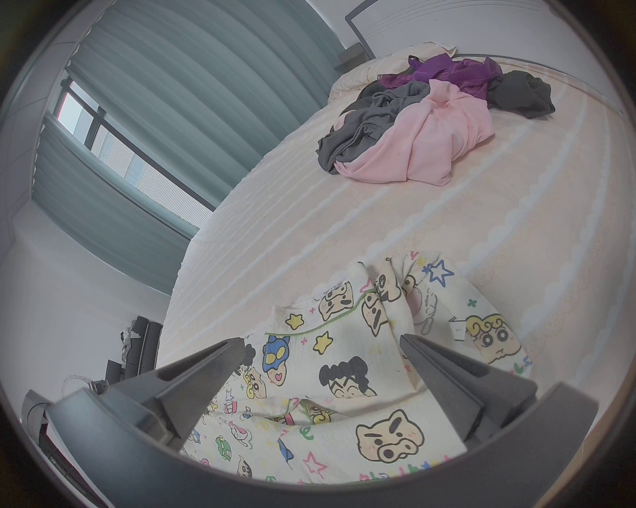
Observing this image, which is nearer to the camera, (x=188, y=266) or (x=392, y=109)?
(x=392, y=109)

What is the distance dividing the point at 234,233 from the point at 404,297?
1.844ft

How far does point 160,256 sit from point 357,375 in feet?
7.71

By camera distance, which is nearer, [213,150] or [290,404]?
[290,404]

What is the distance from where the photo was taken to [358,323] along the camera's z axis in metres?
0.14

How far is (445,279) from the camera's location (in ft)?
0.45

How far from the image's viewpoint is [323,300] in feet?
0.64

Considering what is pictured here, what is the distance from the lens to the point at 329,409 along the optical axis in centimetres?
13.5

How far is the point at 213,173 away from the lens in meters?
1.25

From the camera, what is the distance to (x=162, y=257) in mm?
1571

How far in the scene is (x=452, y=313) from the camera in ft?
0.39

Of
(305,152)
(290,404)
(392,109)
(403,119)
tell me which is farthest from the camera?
(305,152)

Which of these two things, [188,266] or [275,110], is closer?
[188,266]

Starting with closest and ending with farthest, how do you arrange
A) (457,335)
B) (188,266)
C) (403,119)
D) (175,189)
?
(457,335), (403,119), (188,266), (175,189)

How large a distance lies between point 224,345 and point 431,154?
27.1 centimetres

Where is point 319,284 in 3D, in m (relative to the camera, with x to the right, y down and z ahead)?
(0.002, 0.039, 0.223)

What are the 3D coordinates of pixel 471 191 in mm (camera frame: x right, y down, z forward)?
(180, -74, 152)

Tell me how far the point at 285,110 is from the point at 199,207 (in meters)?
1.20

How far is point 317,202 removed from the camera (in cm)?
32.3

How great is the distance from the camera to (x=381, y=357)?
0.11 meters

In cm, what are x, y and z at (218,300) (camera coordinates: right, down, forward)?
(-24.8, 11.4, 38.5)

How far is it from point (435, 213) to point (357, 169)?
136 millimetres

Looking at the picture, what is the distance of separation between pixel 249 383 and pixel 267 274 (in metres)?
0.18
